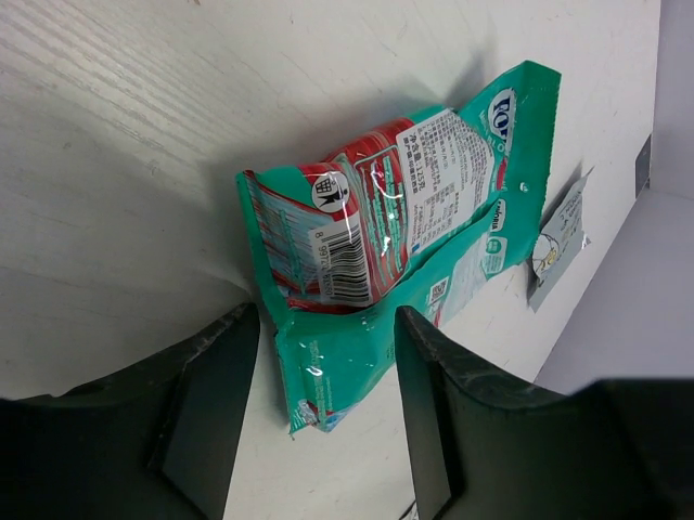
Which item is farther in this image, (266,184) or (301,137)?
(301,137)

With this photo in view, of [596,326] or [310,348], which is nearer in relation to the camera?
[310,348]

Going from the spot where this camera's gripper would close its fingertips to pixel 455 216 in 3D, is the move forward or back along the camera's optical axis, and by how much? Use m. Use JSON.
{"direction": "forward", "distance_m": 0.026}

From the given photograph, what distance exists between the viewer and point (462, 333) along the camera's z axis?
30.2 cm

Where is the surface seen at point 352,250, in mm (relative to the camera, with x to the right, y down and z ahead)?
(4, -4, 136)

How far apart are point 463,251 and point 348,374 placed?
0.077m

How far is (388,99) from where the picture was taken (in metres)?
0.156

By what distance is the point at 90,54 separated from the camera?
89 millimetres

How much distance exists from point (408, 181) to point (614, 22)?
0.747 ft

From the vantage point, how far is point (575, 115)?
283mm

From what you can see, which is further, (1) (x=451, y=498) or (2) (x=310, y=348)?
(2) (x=310, y=348)

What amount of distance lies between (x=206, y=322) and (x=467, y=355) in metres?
0.085

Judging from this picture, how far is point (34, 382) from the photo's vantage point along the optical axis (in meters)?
0.109

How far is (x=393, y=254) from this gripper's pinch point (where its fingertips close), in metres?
0.032

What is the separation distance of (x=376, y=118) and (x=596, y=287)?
558 mm

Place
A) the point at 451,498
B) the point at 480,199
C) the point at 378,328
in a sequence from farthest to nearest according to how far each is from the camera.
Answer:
the point at 480,199 > the point at 378,328 > the point at 451,498

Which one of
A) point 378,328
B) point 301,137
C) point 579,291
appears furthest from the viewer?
point 579,291

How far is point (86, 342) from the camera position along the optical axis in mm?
115

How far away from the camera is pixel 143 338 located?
0.415ft

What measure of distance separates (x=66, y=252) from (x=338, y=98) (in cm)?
9.2

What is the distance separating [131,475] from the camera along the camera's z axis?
0.064 meters

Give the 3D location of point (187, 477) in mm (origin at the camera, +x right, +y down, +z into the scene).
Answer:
(-30, 42, 83)

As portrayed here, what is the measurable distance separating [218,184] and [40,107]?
0.149 feet

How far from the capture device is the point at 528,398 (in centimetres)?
6.7

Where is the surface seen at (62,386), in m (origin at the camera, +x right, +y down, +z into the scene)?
(-0.075, 0.033, 0.115)

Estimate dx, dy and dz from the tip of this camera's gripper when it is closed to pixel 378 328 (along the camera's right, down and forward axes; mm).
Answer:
(20, 8, 11)

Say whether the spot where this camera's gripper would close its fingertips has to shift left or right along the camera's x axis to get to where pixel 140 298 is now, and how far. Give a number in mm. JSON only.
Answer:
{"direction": "left", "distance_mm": 51}
